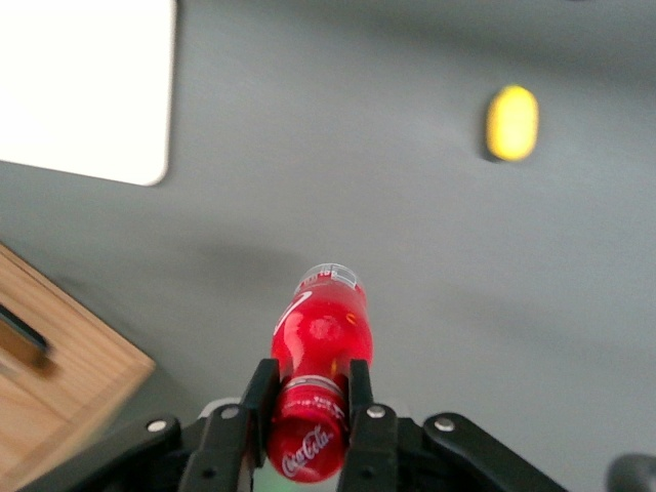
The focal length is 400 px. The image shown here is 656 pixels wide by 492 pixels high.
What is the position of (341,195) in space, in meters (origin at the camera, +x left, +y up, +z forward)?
(-0.012, 0.069, 0.530)

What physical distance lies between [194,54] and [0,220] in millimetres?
376

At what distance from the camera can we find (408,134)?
507mm

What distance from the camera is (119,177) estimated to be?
1.781ft

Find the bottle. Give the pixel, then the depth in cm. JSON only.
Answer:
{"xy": [320, 338], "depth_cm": 15.8}

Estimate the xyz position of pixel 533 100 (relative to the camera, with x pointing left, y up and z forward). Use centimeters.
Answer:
(-25.0, 18.1, 48.7)

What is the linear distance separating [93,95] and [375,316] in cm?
48.6

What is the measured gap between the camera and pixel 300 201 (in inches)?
21.06

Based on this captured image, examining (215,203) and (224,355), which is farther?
(224,355)

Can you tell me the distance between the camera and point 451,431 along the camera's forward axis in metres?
0.10

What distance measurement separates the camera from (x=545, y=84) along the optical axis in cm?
48.4

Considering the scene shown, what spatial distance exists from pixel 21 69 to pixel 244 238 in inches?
14.49

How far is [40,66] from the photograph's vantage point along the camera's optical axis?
0.52m

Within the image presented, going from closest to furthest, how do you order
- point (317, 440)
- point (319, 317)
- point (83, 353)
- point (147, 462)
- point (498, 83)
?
1. point (147, 462)
2. point (317, 440)
3. point (319, 317)
4. point (498, 83)
5. point (83, 353)

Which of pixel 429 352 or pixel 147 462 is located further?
pixel 429 352

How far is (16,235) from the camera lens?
573mm

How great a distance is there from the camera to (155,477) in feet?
0.32

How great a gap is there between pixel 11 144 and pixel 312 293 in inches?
23.00
